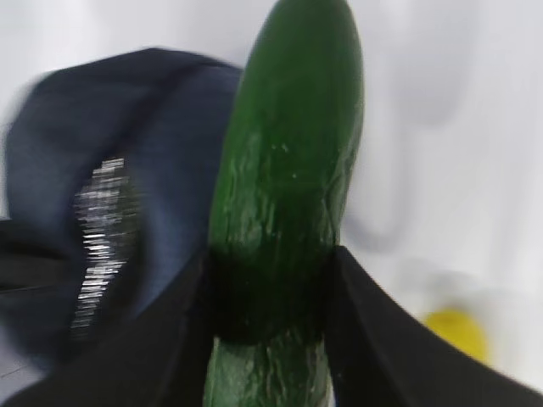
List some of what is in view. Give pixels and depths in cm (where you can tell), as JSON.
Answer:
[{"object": "lemon", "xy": [458, 331], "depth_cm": 27.5}, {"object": "cucumber", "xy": [288, 169], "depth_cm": 9.8}, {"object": "lunch bag", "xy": [161, 136]}]

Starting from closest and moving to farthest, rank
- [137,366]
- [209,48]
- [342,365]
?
[137,366] < [342,365] < [209,48]

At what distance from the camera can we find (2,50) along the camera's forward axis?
0.497m

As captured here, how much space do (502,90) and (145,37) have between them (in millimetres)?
300

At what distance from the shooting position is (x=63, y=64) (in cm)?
44.7

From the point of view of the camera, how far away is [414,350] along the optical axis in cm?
7.1

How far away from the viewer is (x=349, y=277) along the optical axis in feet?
0.319

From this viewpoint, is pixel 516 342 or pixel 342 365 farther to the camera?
pixel 516 342

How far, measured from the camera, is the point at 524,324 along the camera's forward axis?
0.259 m

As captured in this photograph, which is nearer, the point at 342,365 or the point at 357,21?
the point at 342,365

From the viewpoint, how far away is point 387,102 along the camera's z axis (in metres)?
0.288

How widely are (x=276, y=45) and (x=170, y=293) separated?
6.3cm

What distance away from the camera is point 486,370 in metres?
0.065

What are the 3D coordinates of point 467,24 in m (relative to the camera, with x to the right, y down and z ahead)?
(0.121, -0.102, 0.260)

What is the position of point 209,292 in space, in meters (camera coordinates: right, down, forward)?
(-0.015, 0.025, 0.100)

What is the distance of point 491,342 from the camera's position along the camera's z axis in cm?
26.9

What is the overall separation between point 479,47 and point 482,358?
0.197 m

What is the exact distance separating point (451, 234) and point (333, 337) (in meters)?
0.201
